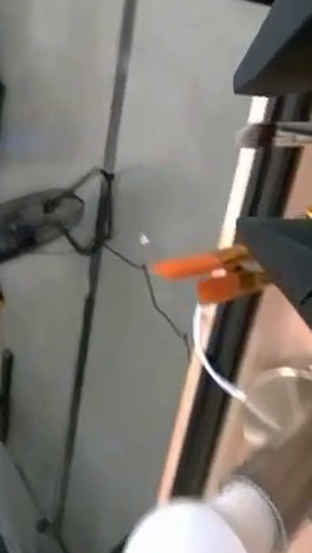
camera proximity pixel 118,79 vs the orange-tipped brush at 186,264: The orange-tipped brush at 186,264.
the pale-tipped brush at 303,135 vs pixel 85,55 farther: Pixel 85,55.
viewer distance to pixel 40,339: 2.6 m.
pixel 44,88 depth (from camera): 2.1 m.
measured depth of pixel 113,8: 1.6 m.
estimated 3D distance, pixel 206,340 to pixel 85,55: 1.8 m.
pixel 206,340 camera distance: 0.3 m.
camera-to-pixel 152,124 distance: 1.6 m.
